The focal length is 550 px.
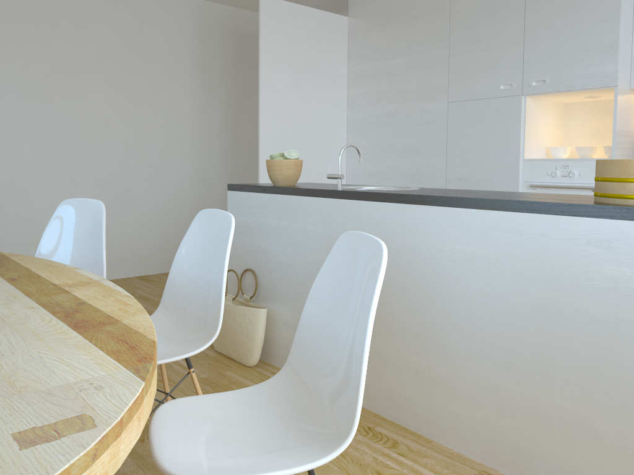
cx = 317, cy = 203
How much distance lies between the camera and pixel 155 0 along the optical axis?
5.15 metres

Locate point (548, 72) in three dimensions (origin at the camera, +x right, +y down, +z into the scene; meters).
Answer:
(1.50, -0.85, 3.56)

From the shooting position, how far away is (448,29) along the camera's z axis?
413 centimetres

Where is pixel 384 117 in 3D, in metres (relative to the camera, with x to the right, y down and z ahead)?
(0.57, -0.73, 4.65)

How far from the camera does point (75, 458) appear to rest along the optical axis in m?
0.62

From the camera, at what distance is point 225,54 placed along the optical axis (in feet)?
18.6

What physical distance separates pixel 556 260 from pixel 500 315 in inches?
11.3

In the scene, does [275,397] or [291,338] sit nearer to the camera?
[275,397]

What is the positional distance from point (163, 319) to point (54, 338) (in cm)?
99

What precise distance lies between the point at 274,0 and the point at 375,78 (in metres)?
1.05

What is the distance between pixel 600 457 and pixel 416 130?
306 cm

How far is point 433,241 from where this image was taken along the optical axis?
6.86ft

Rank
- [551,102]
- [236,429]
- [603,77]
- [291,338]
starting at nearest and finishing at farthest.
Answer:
[236,429] < [291,338] < [603,77] < [551,102]

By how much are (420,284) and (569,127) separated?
2.55m

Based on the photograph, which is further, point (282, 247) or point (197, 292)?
point (282, 247)

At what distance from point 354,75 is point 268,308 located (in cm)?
268

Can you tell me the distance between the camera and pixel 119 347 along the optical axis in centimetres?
99

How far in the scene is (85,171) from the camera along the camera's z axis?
4821mm

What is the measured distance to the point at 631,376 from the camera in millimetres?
1574

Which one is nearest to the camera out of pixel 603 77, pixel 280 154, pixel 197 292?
pixel 197 292

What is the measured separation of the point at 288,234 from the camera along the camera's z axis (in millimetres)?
2771

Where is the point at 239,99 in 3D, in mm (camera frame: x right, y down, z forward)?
(-818, -1096, 5818)

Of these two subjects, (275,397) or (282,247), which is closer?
(275,397)
